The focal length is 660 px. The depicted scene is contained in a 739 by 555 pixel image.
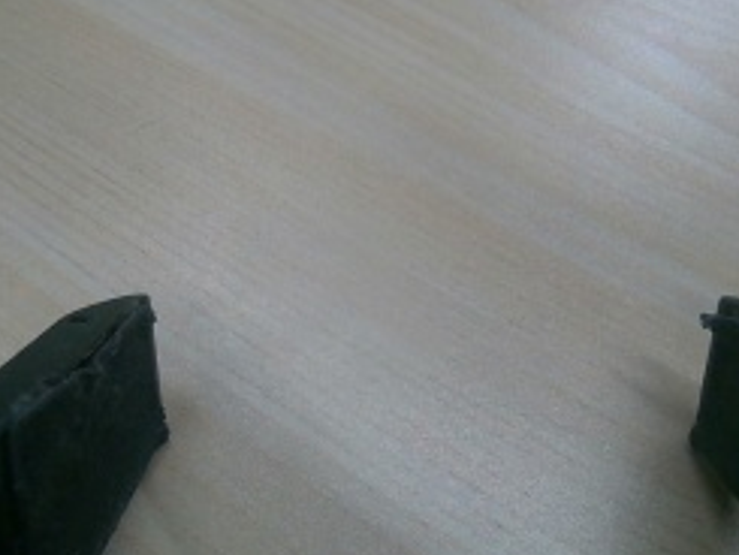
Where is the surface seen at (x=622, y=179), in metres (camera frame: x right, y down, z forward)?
(0.049, -0.019, 0.128)

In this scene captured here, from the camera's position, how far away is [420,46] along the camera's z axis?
0.145 m

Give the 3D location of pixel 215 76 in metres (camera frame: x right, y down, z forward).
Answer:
(-0.033, -0.043, 0.140)

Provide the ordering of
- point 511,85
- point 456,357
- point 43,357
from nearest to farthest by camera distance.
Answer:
point 43,357 → point 456,357 → point 511,85

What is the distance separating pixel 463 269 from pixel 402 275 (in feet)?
0.036

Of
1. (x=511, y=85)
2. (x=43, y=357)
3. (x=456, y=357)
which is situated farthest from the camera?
(x=511, y=85)

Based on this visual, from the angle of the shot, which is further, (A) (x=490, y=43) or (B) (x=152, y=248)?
(A) (x=490, y=43)

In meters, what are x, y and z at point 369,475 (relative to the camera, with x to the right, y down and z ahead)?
(0.000, 0.030, 0.101)

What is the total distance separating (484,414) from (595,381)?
2.0cm

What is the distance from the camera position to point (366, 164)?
129 millimetres

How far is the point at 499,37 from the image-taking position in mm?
146

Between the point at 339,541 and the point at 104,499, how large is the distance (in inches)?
1.44

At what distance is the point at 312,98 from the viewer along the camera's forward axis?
137mm

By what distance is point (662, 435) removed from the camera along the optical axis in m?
0.104

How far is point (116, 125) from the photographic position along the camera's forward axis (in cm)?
13.3

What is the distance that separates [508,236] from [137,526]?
0.079 metres

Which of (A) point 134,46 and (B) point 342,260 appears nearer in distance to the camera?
(B) point 342,260

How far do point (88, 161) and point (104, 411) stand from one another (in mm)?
73

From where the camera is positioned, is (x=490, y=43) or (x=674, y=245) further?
(x=490, y=43)

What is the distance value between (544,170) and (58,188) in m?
0.094

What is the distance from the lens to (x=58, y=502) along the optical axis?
6.4 cm

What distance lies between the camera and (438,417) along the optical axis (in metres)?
0.105

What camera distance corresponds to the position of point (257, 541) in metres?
0.096
